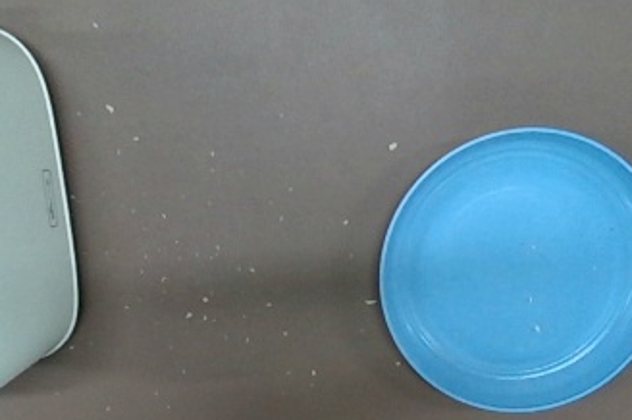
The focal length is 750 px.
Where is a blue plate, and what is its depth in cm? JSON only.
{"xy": [525, 255], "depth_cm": 52.8}
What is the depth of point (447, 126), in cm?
51.2
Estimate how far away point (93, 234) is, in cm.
53.5
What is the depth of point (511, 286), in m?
0.533
